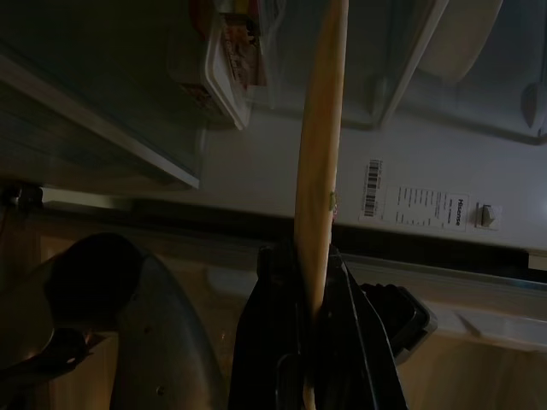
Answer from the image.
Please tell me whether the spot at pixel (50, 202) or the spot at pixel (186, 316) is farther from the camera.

It would be the spot at pixel (50, 202).

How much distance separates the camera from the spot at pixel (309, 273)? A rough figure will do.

It's roughly 0.07 meters from the lens.

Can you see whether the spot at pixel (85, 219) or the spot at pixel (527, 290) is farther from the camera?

The spot at pixel (85, 219), by depth.

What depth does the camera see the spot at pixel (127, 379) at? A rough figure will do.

Looks like 0.25 meters.

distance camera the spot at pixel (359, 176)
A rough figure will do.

I'd estimate 0.42 meters.

